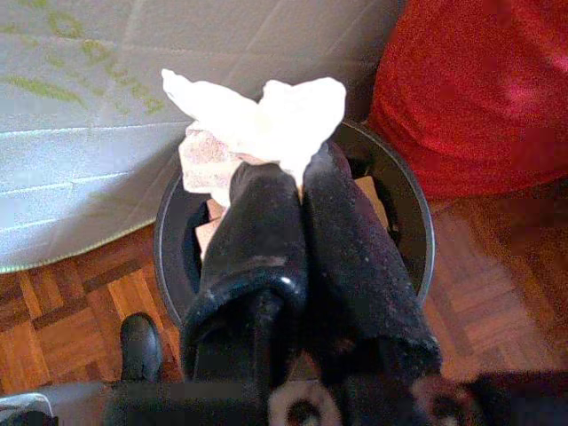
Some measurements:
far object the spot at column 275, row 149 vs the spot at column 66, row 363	The spot at column 66, row 363.
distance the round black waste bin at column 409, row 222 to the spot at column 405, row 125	111 millimeters.
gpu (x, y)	Not in this picture.
